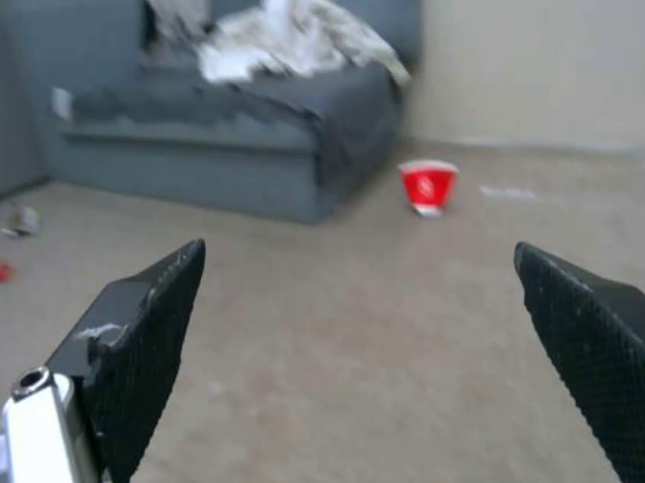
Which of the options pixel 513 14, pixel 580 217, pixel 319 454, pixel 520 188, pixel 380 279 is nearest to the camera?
pixel 319 454

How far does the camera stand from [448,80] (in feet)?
4.956

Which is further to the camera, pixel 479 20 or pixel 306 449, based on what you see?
pixel 479 20

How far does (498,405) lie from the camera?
1.747 feet

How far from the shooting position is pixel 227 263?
93.2 centimetres

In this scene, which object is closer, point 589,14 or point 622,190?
point 622,190

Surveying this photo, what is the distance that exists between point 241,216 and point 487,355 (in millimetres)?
763

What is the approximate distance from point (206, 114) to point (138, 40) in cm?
94.2

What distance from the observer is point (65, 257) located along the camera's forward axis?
103.9cm

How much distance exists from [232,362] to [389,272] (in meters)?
0.376

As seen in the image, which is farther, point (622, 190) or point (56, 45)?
point (56, 45)

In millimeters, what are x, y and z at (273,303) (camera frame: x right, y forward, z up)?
(-101, 776, -97)

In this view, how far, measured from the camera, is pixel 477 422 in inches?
20.14

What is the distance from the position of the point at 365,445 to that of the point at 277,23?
1.094 meters

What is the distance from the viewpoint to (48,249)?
1.083 meters

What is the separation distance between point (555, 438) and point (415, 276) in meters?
0.378

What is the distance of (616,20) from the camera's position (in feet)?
4.105

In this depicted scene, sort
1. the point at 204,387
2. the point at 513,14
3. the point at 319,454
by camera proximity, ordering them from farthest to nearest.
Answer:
the point at 513,14 → the point at 204,387 → the point at 319,454

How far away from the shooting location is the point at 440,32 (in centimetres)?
147.2

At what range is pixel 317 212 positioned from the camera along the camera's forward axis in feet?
3.385

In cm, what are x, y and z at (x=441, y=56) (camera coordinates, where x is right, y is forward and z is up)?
(46.8, 149.4, 54.4)

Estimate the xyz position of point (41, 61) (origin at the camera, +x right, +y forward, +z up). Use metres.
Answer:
(-1.084, 1.443, 0.521)

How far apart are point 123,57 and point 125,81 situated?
0.330 m
